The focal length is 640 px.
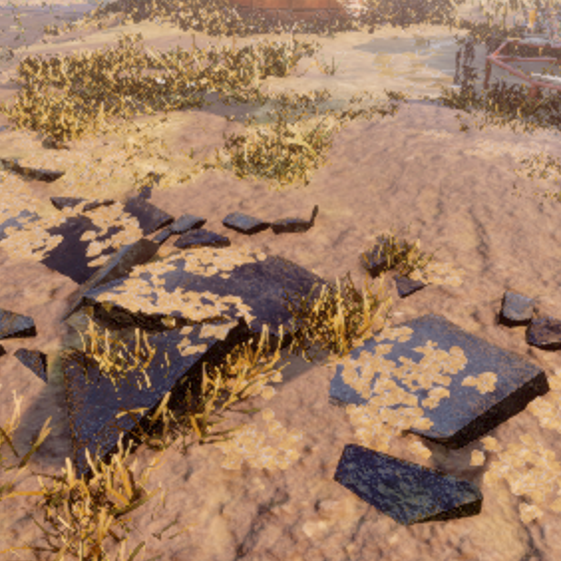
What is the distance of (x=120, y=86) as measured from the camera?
15.7 m

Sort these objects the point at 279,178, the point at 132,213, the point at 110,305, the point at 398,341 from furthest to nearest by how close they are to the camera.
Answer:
the point at 279,178 → the point at 132,213 → the point at 110,305 → the point at 398,341

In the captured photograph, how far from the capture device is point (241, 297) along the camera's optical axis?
24.5 ft

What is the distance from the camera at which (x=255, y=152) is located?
38.0 feet

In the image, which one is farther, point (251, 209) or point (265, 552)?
point (251, 209)

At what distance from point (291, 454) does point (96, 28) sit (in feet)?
85.8

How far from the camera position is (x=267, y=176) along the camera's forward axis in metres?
11.3

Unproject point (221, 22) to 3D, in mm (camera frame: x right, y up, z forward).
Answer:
(-2180, 10267, 25467)

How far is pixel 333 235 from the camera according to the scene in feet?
30.1

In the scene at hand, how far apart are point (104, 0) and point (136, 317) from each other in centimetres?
3527

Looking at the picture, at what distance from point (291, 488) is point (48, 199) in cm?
733

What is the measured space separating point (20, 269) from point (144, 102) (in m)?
6.82

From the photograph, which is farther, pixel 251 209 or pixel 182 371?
pixel 251 209

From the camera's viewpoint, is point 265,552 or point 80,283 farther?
point 80,283

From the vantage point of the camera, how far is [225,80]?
1614 cm

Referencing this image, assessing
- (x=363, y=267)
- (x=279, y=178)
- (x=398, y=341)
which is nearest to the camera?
(x=398, y=341)

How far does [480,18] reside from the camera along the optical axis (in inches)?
1149

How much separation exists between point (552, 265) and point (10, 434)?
6.45 m

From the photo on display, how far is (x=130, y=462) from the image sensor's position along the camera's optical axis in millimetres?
5595

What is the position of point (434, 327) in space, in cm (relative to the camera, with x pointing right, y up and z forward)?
(171, -50, 680)

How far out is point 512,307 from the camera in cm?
697

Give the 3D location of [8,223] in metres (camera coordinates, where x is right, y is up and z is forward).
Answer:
(-3.82, 0.86, 9.97)

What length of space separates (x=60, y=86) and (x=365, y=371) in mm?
13500
